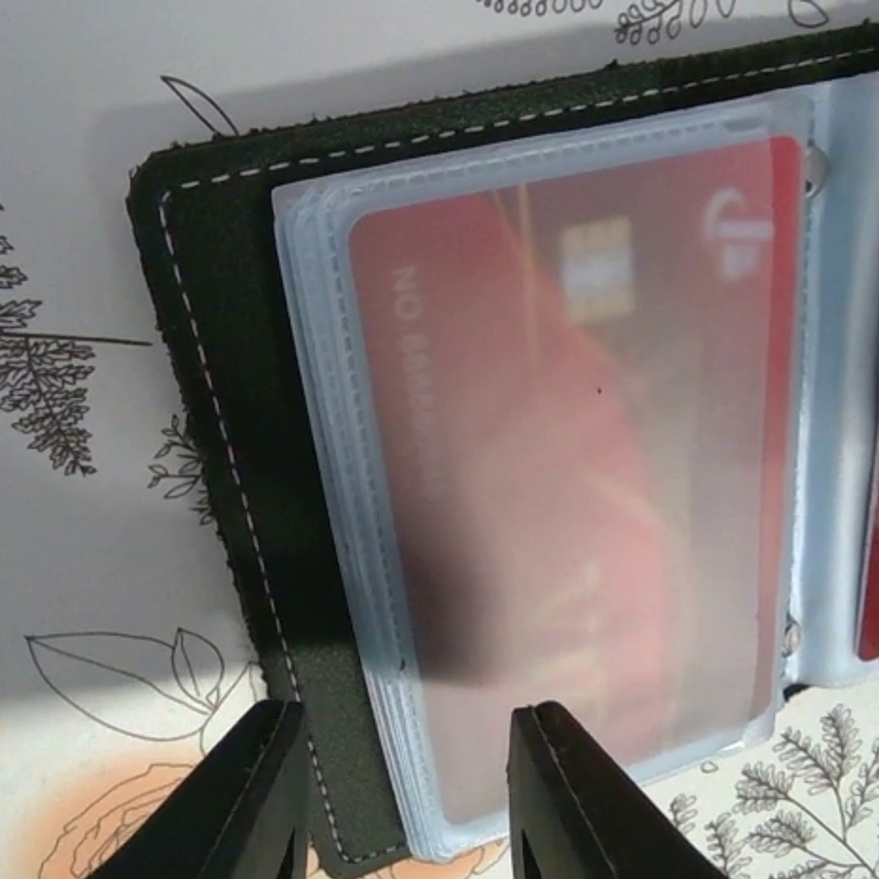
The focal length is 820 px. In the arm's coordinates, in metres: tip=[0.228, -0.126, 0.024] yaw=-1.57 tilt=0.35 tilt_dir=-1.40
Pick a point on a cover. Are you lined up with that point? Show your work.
Cover: pixel (236, 376)
Spot straight below the gripper: (386, 693)
Error right in the picture ≈ -0.015 m
Error up in the picture ≈ 0.043 m
Picture right, in the arm's axes = (cos(yaw), sin(yaw)) = (cos(-1.57), sin(-1.57)) = (0.001, -1.000)
Picture up, in the arm's axes = (-sin(yaw), cos(yaw)) = (1.000, 0.001)
Move = error right × picture right + error up × picture up = -0.015 × (0.001, -1.000) + 0.043 × (1.000, 0.001) = (0.043, 0.015) m
Goal = tip + move = (0.228, -0.126) + (0.043, 0.015) = (0.271, -0.111) m
Length of the move = √(0.043² + 0.015²) = 0.046 m
Lined up (within 0.02 m)? 0.046 ≥ 0.02, so no
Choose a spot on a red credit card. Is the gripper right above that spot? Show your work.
Red credit card: pixel (559, 432)
Spot straight below the gripper: (386, 693)
Error right in the picture ≈ 0.021 m
Error up in the picture ≈ 0.033 m
Picture right, in the arm's axes = (cos(yaw), sin(yaw)) = (cos(-1.57), sin(-1.57)) = (0.001, -1.000)
Picture up, in the arm's axes = (-sin(yaw), cos(yaw)) = (1.000, 0.001)
Move = error right × picture right + error up × picture up = 0.021 × (0.001, -1.000) + 0.033 × (1.000, 0.001) = (0.033, -0.021) m
Goal = tip + move = (0.228, -0.126) + (0.033, -0.021) = (0.261, -0.147) m
Length of the move = √(0.033² + (-0.021)²) = 0.039 m
Lined up (within 0.02 m)? 0.039 ≥ 0.02, so no
